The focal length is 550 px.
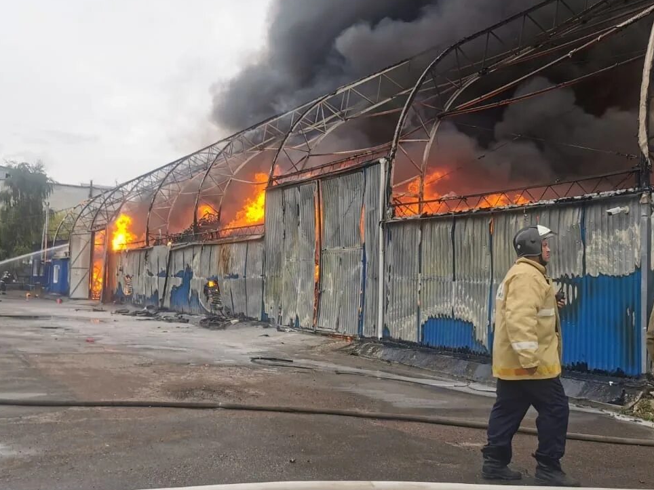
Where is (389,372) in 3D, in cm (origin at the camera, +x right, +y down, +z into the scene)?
(105, 217, 937)

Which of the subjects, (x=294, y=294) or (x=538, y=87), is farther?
(x=538, y=87)

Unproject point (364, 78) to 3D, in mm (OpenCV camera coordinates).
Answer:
(1072, -4790, 15901)

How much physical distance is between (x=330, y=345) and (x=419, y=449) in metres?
7.91

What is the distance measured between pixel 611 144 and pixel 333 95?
9997 millimetres

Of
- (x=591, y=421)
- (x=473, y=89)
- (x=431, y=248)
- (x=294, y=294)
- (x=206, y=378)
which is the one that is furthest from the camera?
(x=473, y=89)

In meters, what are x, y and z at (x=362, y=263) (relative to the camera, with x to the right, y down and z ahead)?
(0.78, 0.40, 12.16)

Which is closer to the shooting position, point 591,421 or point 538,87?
point 591,421

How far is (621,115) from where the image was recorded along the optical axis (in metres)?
19.0

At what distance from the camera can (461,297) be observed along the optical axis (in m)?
9.81

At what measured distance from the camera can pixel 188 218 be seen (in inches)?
1196

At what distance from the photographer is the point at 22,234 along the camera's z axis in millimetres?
42651

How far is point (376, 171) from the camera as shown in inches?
474

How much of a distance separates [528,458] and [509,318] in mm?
1461

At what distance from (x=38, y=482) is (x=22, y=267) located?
1786 inches

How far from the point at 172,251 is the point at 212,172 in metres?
3.98

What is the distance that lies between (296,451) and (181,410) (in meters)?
1.74

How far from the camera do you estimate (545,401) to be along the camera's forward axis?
3.64m

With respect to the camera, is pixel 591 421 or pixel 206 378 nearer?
pixel 591 421

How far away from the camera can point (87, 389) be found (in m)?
6.43

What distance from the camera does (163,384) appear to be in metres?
6.94

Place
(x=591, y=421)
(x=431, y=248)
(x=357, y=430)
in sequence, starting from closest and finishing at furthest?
(x=357, y=430) → (x=591, y=421) → (x=431, y=248)

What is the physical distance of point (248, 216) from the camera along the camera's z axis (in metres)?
22.1
